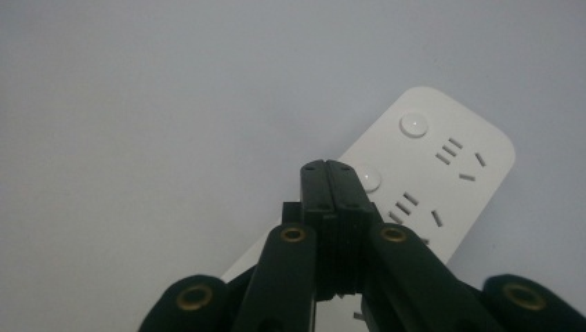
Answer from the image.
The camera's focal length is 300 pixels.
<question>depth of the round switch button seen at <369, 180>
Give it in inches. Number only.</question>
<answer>5.6</answer>
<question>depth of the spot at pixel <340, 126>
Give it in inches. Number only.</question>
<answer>7.6</answer>
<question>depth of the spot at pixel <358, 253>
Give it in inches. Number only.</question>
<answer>3.0</answer>
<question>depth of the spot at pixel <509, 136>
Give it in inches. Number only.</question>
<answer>7.6</answer>
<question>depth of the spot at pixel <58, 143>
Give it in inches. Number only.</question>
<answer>7.3</answer>
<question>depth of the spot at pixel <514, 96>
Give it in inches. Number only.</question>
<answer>8.2</answer>
